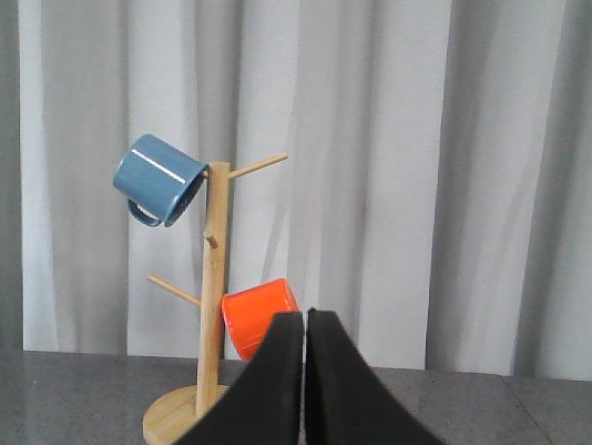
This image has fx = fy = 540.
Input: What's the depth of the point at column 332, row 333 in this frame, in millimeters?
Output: 101mm.
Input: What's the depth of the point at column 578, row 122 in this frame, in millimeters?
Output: 695mm.
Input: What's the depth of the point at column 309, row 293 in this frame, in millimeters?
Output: 732mm.
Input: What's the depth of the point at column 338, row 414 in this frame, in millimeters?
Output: 75mm.
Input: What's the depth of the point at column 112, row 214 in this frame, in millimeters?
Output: 718mm.
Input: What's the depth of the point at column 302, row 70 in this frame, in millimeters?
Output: 664mm.
